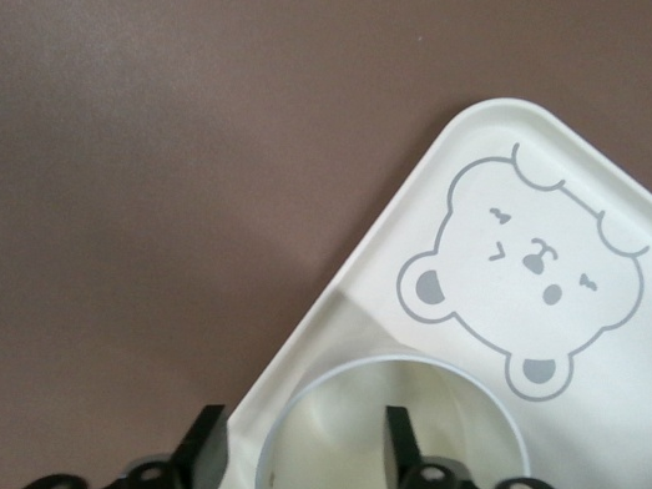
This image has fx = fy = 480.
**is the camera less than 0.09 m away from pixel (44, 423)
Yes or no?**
no

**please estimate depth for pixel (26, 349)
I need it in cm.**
Estimated at 21.2 cm.

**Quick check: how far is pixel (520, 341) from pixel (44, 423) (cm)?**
They're about 21.6 cm apart.

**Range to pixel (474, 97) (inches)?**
8.6 in.

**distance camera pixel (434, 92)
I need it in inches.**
Its depth is about 8.6 in.

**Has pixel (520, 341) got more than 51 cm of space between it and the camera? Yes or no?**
no

